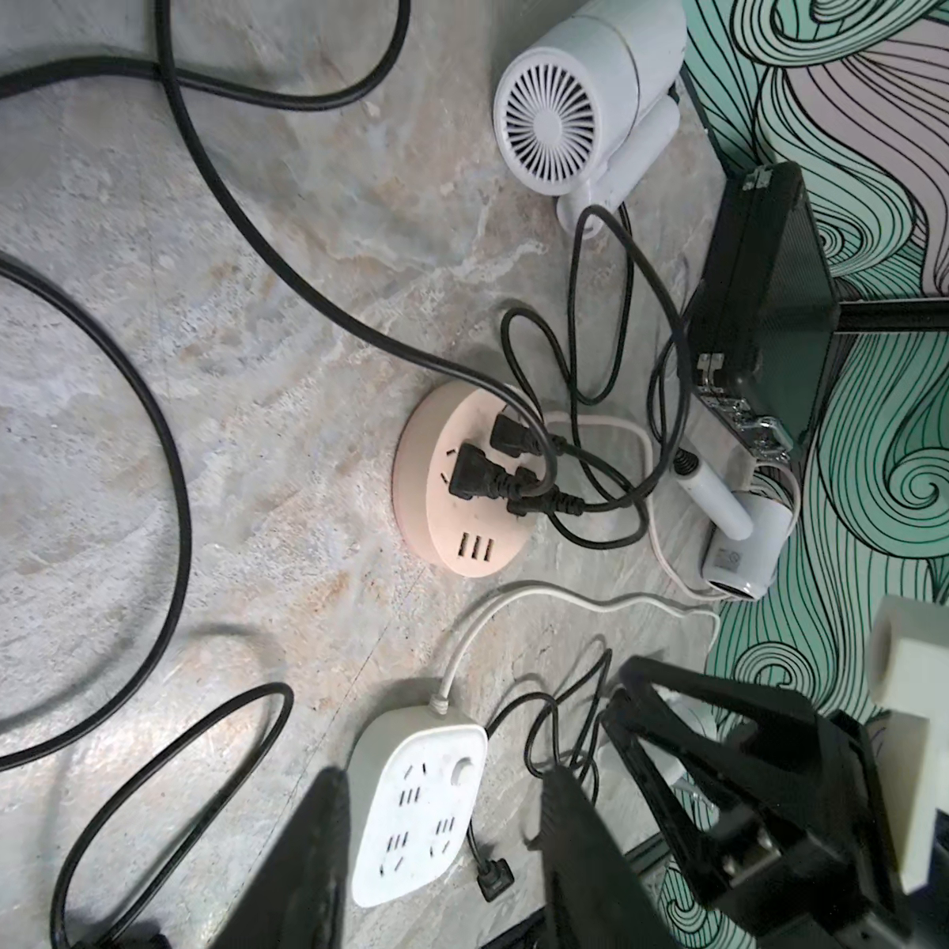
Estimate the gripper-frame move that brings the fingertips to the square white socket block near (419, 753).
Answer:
1.4 centimeters to the left; 18.0 centimeters down; 14.6 centimeters forward
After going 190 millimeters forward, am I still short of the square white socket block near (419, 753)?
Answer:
No
